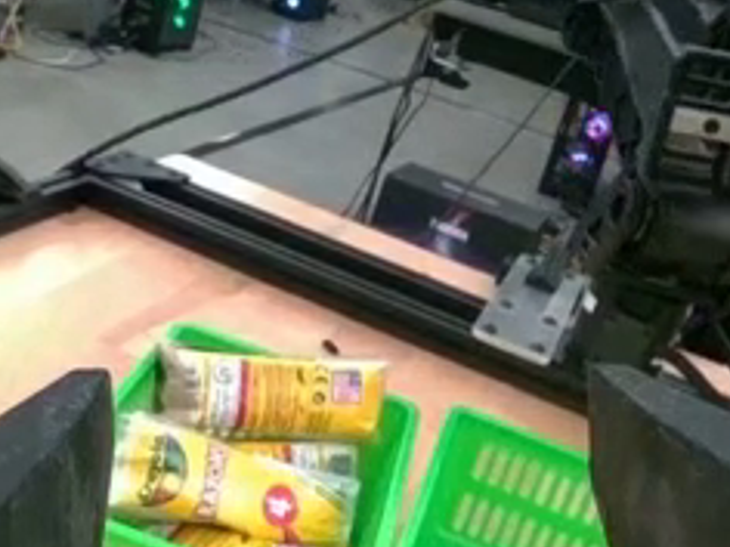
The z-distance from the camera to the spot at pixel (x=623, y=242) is twenty-three inches.
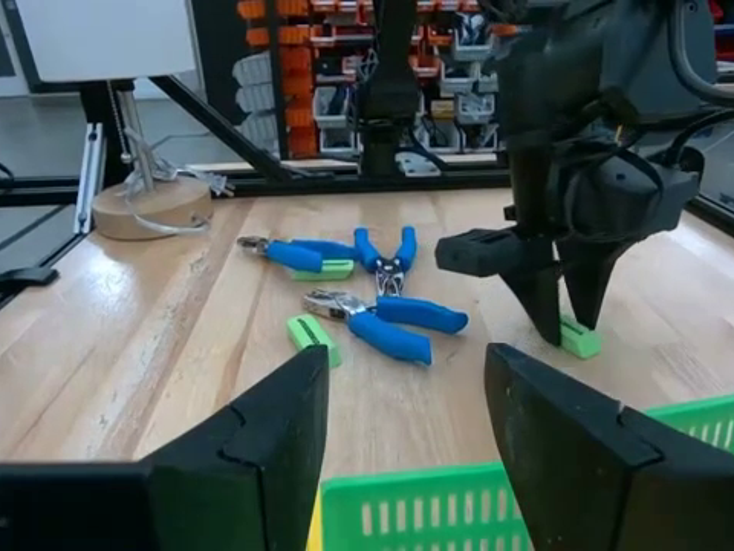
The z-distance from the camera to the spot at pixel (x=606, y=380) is thirteen inches.
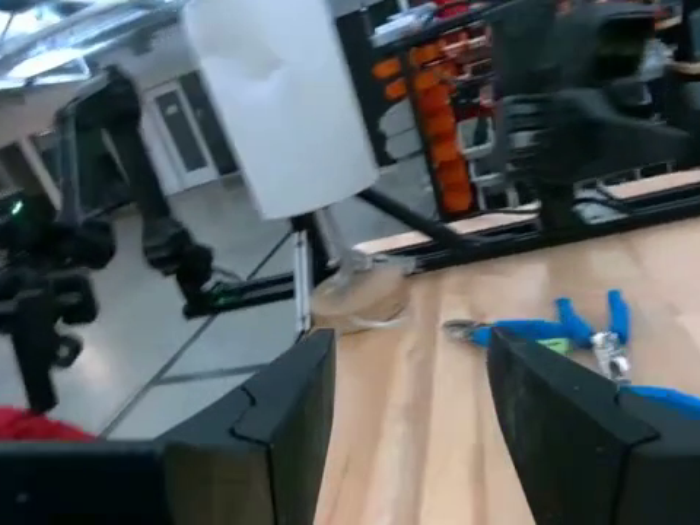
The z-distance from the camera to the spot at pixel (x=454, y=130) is ninety-eight inches.
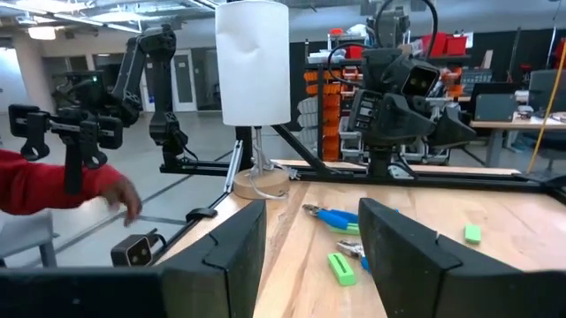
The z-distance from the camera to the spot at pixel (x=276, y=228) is twenty-one inches.
